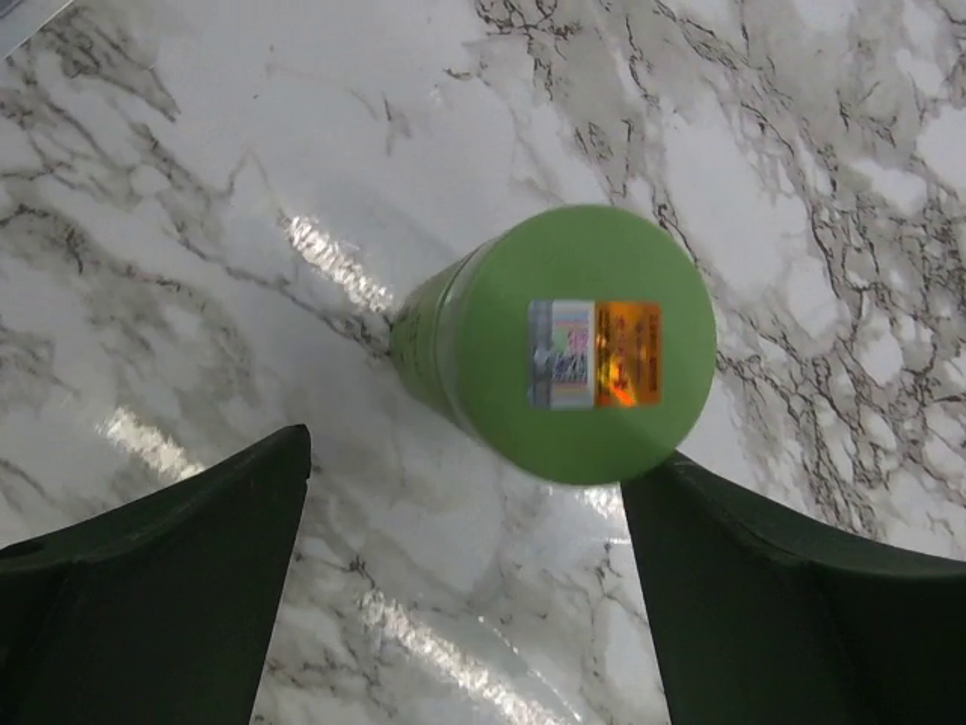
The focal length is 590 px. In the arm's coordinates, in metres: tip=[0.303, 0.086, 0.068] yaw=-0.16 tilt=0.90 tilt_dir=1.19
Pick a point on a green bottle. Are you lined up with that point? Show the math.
Green bottle: at (562, 343)
Spot straight below the gripper: (461, 444)
Error right in the image ≈ 0.006 m
Error up in the image ≈ 0.023 m
Image right, in the arm's axes = (cos(yaw), sin(yaw)) = (cos(-0.16), sin(-0.16)) = (0.987, -0.159)
Image up, in the arm's axes = (-sin(yaw), cos(yaw)) = (0.159, 0.987)
Move = error right × image right + error up × image up = 0.006 × (0.987, -0.159) + 0.023 × (0.159, 0.987) = (0.010, 0.022) m
New position = tip + move = (0.303, 0.086) + (0.010, 0.022) = (0.313, 0.108) m
Distance to move = √(0.010² + 0.022²) = 0.024 m
Lined up (within 0.02 m)? 0.024 ≥ 0.02, so no
